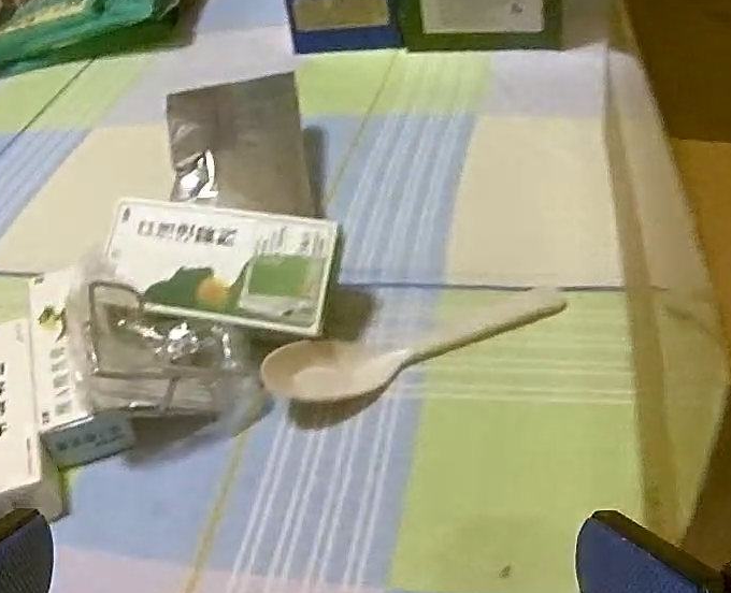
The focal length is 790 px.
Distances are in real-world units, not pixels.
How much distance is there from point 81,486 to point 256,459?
0.259 ft

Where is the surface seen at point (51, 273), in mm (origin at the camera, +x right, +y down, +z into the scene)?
(-187, -15, 455)

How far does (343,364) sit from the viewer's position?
365 millimetres

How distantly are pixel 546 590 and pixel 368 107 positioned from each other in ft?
1.218

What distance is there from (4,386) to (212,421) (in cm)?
10.1

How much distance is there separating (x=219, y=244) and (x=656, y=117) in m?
0.205

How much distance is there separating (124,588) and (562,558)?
0.168 metres

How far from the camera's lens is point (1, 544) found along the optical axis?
101mm

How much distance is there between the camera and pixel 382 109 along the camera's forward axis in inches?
21.62

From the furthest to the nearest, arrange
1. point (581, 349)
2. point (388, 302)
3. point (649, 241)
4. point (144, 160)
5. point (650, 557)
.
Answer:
point (144, 160)
point (388, 302)
point (581, 349)
point (649, 241)
point (650, 557)

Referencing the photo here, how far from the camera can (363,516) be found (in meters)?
0.308

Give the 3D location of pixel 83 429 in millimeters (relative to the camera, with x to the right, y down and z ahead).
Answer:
(-121, 57, 329)

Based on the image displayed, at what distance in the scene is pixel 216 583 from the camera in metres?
0.289

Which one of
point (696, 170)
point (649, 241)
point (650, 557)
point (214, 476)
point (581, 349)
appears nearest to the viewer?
point (650, 557)

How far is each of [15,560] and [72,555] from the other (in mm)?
221

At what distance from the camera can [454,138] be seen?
0.509 m

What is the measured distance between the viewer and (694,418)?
0.681 feet

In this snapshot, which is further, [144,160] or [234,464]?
[144,160]

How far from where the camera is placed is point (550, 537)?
11.41 inches

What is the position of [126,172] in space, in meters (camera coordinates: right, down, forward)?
(-0.162, -0.085, 0.528)

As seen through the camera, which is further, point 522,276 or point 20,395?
point 522,276

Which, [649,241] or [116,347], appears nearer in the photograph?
[649,241]

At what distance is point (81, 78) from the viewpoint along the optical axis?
65.9 centimetres
